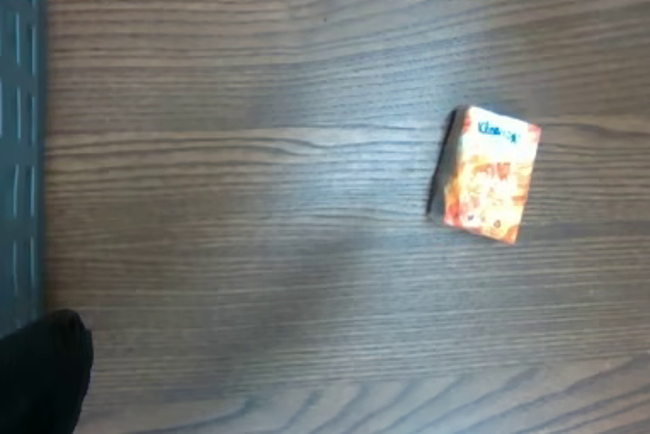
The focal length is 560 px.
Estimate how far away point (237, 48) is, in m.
0.346
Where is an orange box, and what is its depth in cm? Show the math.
Location: (489, 154)
Endpoints: (469, 231), (503, 117)
Size in pixels = √((503 − 469)² + (231 − 117)²) = 119 px
Physical size ≈ 7.3 cm
Depth = focal length × physical size / size in pixels = 560 × 7.3 / 119 = 34.4 cm
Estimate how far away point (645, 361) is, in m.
0.372
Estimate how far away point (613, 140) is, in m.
0.379
